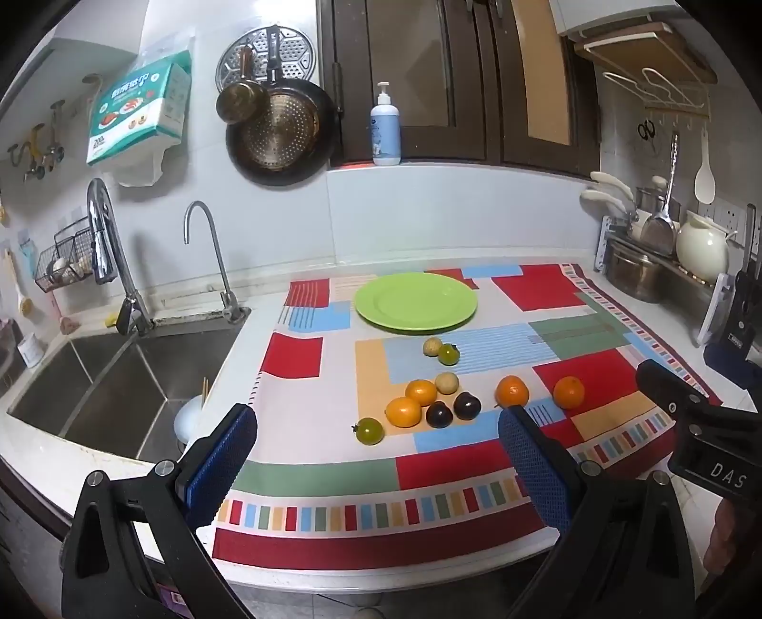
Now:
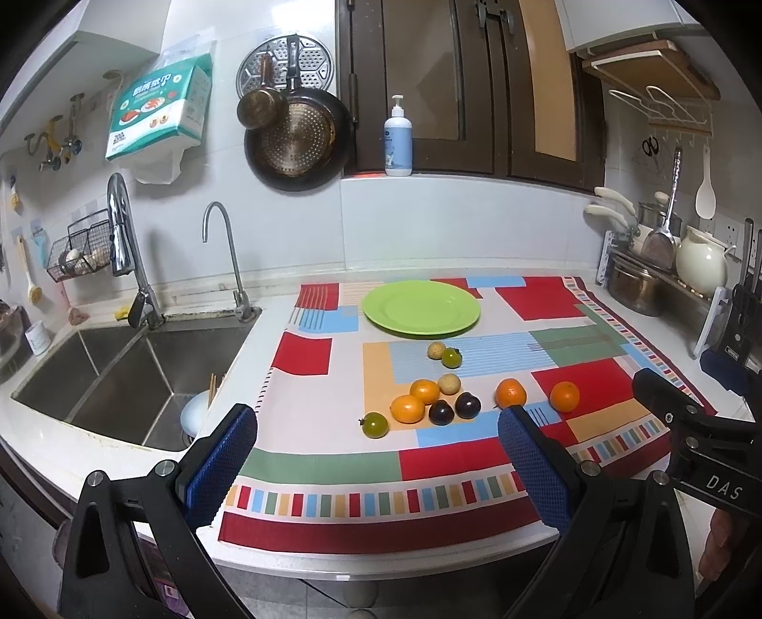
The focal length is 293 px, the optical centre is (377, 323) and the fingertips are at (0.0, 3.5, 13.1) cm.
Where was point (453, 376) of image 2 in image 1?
[451, 374]
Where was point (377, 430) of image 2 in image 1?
[371, 436]
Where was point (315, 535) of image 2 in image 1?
[311, 550]
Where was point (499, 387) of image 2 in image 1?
[500, 385]
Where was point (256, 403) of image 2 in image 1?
[251, 406]
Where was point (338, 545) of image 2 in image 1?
[335, 561]
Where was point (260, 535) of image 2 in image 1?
[254, 551]
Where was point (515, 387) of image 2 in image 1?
[516, 385]
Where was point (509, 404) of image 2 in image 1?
[511, 403]
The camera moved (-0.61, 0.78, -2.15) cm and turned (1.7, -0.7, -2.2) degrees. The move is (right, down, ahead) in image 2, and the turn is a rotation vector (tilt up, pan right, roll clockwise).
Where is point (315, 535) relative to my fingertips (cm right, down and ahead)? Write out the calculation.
Match in image 1: (311, 550)
Lens distortion: too large to triangulate
Depth ~ 19.9 cm
Right of the camera ~ -5.3 cm
Down from the camera ~ 18.2 cm
Offset = (right, down, depth) - fingertips = (-5.3, 18.2, 19.9) - (0.0, 3.5, 13.1) = (-5.3, 14.7, 6.8) cm
Between the fingers? no
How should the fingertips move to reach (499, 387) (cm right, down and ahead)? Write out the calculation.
Match in image 1: (500, 385)
Lens distortion: small
With the camera's turn undone = (500, 385) rotated by (-1.7, 0.7, 2.2) degrees = (502, 399)
Disparity in y = 399 - 387 = 12 px
Pixels from centre = 399 - 323 = 76 px
Depth = (focal length * move down - pixels from centre * move ahead) / disparity = (293 * 0.78 - 76 * (-2.15)) / 12 = (228.54 - (-163.4)) / 12 = 391.94 / 12 = 32.7 cm
Right of the camera ~ 14.8 cm
Down from the camera ~ 7.8 cm
Offset = (right, down, depth) - fingertips = (14.8, 7.8, 32.7) - (0.0, 3.5, 13.1) = (14.8, 4.3, 19.6) cm
Between the fingers? no
